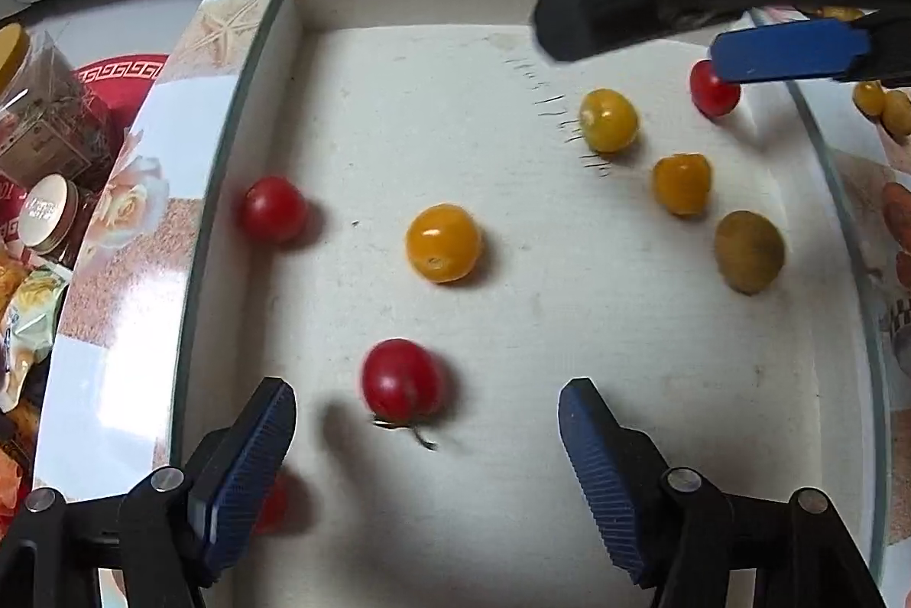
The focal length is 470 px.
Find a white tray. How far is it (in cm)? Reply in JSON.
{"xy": [445, 590], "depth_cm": 11.2}
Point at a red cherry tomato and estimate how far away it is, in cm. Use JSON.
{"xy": [275, 210], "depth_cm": 14.0}
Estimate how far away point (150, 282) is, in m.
0.156
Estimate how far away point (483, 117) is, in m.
0.169
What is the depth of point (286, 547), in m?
0.119
